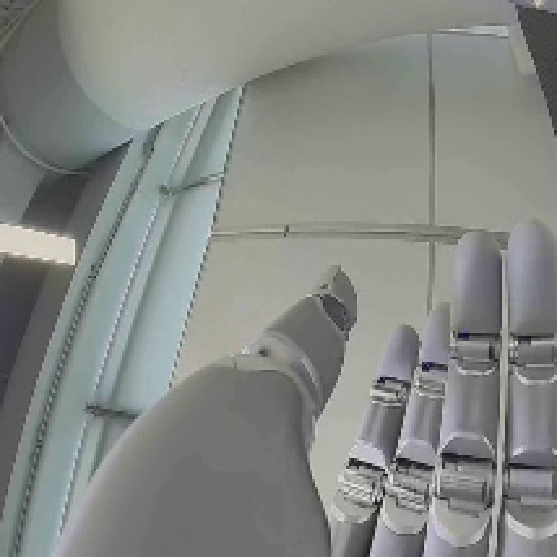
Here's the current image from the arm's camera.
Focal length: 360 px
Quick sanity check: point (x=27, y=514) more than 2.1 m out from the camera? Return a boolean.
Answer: false
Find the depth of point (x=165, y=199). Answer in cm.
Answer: The depth is 189.1 cm.
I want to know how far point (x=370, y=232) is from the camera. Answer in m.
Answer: Its depth is about 1.105 m.
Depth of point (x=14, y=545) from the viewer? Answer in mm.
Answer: About 1155 mm.
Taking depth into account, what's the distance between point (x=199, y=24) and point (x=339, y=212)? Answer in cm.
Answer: I get 69.7 cm.
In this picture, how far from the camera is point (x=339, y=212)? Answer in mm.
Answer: About 1190 mm.
